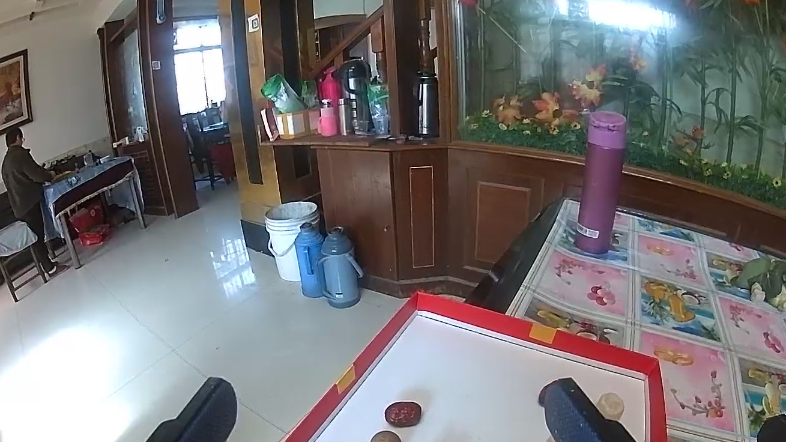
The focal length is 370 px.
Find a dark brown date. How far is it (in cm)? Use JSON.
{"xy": [402, 412], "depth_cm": 26.3}
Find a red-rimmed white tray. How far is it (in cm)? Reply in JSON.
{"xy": [476, 369], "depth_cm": 31.9}
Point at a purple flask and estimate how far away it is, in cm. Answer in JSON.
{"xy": [606, 128], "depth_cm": 44.3}
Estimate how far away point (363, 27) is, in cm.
162.8
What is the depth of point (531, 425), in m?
0.263
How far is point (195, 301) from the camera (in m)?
1.854
